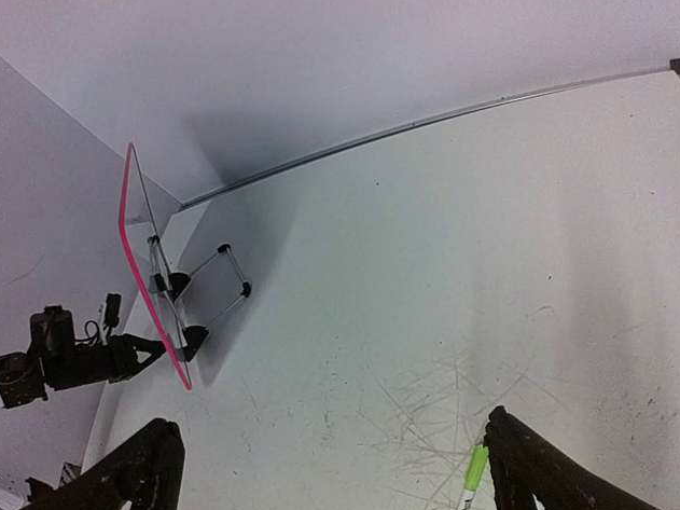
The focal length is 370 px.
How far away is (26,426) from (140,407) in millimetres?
319

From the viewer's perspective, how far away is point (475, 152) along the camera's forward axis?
17.88 inches

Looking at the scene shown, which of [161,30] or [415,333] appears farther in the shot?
[161,30]

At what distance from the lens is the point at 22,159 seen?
0.61m

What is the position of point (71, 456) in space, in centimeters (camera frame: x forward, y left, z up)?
(60.9, 61.4, -46.5)

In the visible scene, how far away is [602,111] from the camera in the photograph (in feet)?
1.19

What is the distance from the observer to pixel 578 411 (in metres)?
0.25

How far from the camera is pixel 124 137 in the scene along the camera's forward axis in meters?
0.76

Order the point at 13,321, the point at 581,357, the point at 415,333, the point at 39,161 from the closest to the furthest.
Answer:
the point at 581,357, the point at 415,333, the point at 13,321, the point at 39,161

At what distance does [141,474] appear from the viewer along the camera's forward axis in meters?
0.07

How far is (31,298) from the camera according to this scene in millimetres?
612

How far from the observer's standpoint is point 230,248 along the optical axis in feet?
2.19

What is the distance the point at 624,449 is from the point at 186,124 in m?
0.84

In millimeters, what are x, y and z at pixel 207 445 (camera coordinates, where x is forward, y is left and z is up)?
(448, 183, -266)

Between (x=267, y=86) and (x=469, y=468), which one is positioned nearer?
(x=469, y=468)

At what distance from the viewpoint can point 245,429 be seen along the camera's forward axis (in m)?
0.43

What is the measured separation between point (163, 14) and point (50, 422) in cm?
84.9

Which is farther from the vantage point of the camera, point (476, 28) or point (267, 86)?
point (267, 86)

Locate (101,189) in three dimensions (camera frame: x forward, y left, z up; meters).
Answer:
(0.786, 0.593, 0.165)

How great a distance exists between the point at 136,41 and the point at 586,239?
73.3cm

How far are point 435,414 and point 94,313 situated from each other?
792 millimetres

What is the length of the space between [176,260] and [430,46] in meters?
0.66

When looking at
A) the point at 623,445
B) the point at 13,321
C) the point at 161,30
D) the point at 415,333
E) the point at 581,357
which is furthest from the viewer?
the point at 13,321
